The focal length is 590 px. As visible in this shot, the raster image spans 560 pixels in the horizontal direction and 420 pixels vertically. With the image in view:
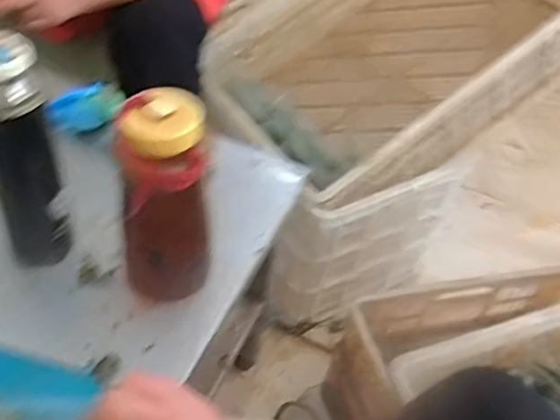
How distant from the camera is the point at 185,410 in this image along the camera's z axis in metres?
0.369

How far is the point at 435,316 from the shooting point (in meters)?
0.947

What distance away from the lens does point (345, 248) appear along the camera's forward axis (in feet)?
3.198

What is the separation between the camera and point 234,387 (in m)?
1.019

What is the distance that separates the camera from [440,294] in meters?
0.916

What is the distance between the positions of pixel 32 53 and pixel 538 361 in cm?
71.2

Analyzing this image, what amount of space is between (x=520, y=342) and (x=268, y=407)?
1.363 ft

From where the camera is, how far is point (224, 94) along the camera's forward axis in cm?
98.8

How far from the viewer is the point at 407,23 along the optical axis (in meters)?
1.197

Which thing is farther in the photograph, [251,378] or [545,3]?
[545,3]

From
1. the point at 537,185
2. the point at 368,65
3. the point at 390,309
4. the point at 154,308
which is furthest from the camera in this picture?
the point at 537,185

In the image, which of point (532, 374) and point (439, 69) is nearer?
point (532, 374)

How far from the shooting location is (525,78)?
993mm

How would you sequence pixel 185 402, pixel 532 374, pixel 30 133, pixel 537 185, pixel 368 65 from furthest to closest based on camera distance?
pixel 537 185, pixel 368 65, pixel 532 374, pixel 30 133, pixel 185 402

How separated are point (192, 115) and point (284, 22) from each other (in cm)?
89.2

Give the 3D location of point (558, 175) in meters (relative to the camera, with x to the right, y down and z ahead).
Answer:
(0.692, -0.086, 1.518)

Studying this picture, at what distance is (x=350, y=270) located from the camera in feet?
3.351

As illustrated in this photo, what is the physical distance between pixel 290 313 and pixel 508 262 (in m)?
0.563

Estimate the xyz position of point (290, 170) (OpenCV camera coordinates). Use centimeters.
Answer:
(1.2, -4.9, 74.1)

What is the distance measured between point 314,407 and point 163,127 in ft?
2.136

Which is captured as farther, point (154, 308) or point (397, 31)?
point (397, 31)

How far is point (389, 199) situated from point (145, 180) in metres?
0.549

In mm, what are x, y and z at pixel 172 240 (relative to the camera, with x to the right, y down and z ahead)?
(-100, 28, 548)
